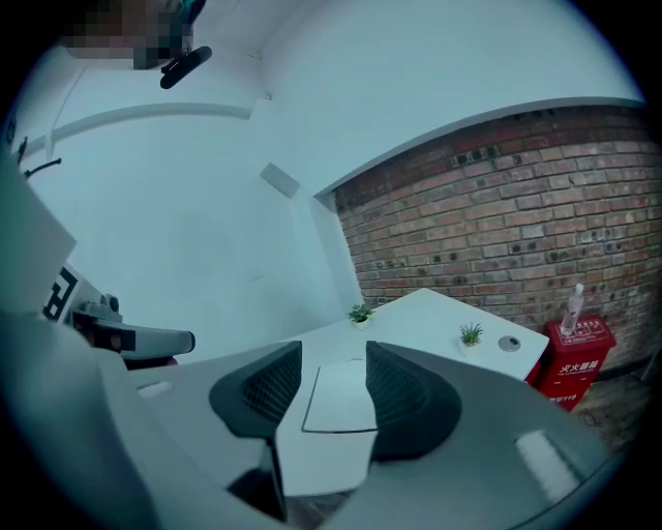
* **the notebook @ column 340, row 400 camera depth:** 0.32 m.
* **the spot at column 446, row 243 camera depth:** 0.63 m.
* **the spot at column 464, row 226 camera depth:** 0.55 m.
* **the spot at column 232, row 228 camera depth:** 0.69 m.
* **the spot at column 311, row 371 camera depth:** 0.45 m.
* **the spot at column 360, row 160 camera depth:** 0.62 m.
